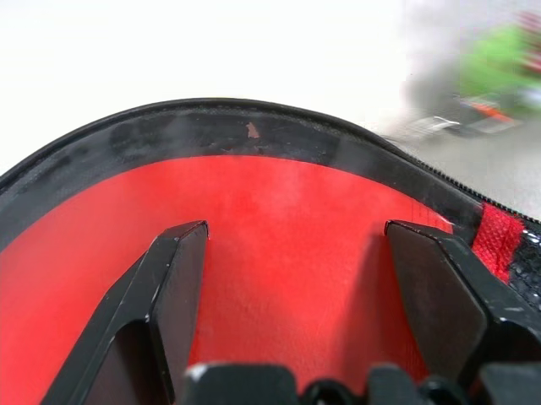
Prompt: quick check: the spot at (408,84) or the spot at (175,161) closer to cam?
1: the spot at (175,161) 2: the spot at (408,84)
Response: 1: the spot at (175,161)

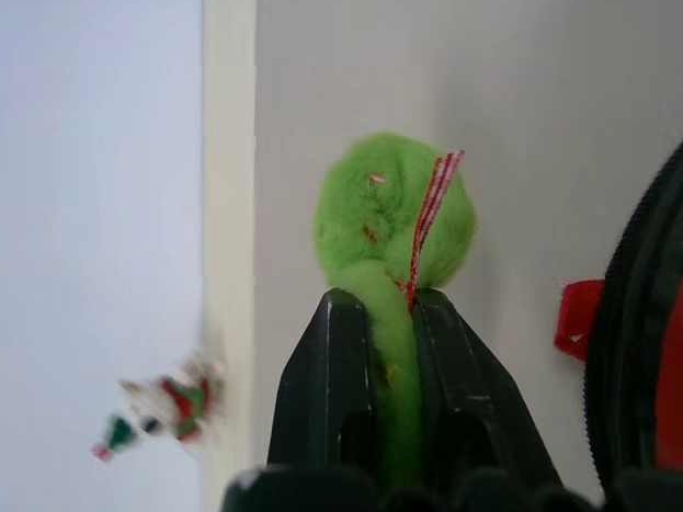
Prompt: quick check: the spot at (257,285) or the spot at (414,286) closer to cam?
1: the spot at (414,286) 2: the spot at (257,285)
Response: 1: the spot at (414,286)

